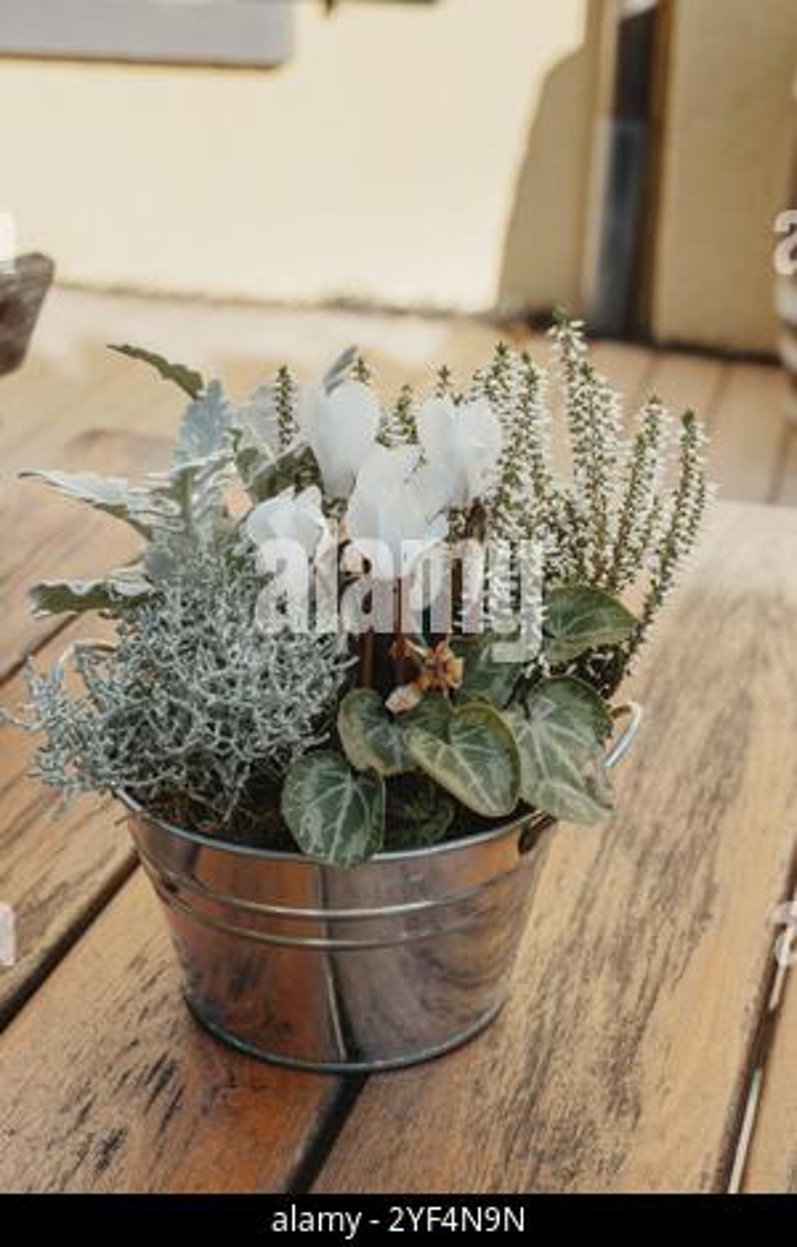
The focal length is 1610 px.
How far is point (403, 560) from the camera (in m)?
0.79
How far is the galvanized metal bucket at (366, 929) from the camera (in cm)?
83.2
